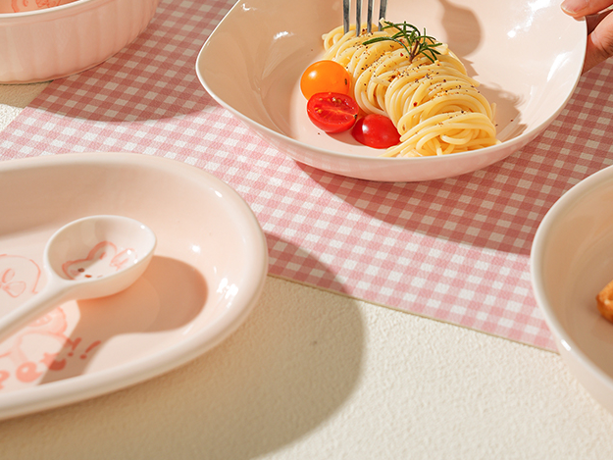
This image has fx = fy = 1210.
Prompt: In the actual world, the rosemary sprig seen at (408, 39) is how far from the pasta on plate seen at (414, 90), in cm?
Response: Approximately 4 centimetres.

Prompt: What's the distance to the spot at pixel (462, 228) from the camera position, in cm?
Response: Its depth is about 59 centimetres.

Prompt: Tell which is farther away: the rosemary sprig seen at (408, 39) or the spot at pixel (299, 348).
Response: the rosemary sprig seen at (408, 39)

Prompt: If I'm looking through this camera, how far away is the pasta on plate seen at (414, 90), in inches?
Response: I'd say 25 inches.

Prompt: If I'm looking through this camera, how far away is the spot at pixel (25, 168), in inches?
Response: The depth is 22 inches.

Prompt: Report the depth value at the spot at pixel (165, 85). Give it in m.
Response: Maybe 0.67 metres.

